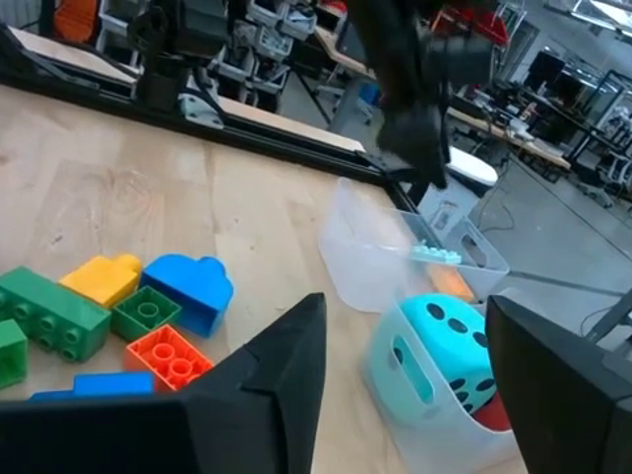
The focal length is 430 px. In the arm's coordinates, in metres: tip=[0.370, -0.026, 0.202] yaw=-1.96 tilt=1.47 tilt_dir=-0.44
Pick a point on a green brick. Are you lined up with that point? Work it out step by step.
Green brick: at (62, 320)
Going straight down, the gripper lands: below the picture
Offset right in the picture ~ -0.141 m
Offset up in the picture ~ 0.111 m
Picture right, in the arm's axes = (cos(yaw), sin(yaw)) = (cos(-1.96), sin(-1.96)) = (-0.379, -0.925)
Picture up, in the arm's axes = (-sin(yaw), cos(yaw)) = (0.925, -0.379)
Move = offset right * picture right + offset up * picture up = -0.141 * (-0.379, -0.925) + 0.111 * (0.925, -0.379) = (0.156, 0.088) m
Target = tip + move = (0.370, -0.026) + (0.156, 0.088) = (0.526, 0.062) m
Length of the move = sqrt(0.156**2 + 0.088**2) = 0.179 m
Lined up (within 0.02 m)? 0.179 >= 0.02, so no
